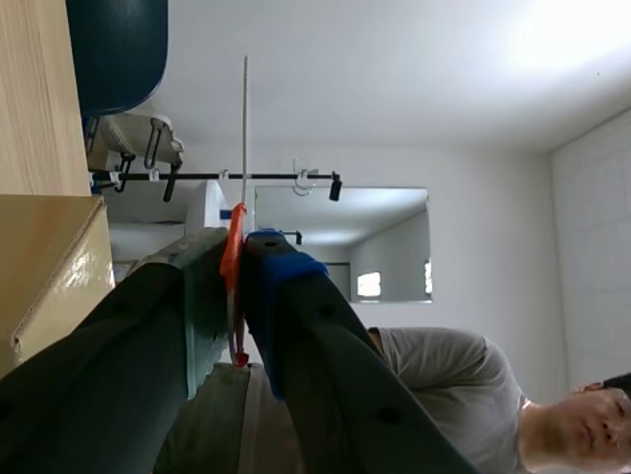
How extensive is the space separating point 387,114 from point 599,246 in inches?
44.68

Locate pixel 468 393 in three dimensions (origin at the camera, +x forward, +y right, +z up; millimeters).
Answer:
(888, 256, -262)

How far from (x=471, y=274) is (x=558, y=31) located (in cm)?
130.5

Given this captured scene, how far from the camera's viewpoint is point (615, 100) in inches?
84.81

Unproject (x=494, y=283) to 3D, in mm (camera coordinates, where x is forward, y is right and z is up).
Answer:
(2659, 893, -234)

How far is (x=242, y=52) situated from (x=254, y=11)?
242 mm

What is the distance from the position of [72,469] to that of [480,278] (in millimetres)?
2742

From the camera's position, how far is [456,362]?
2.889 feet

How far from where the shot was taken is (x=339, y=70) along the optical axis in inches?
74.52

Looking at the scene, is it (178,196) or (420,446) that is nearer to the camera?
(420,446)

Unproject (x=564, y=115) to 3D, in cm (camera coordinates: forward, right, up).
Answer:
(230.4, 108.4, 53.0)

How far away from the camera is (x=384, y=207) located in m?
2.901

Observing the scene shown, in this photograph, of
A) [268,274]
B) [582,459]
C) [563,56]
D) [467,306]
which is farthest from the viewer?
[467,306]

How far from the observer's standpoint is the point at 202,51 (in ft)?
5.707

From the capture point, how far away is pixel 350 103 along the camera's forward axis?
217.9 cm

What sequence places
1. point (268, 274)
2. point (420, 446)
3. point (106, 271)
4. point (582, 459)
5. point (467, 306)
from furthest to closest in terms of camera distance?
point (467, 306)
point (582, 459)
point (106, 271)
point (268, 274)
point (420, 446)

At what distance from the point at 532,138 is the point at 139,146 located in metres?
1.838

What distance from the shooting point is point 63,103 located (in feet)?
1.425

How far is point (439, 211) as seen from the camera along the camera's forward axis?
105.91 inches

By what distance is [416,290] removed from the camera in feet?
9.122

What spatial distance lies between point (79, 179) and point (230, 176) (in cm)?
145.0

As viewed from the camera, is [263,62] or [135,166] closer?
[263,62]

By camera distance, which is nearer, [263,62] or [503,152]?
[263,62]
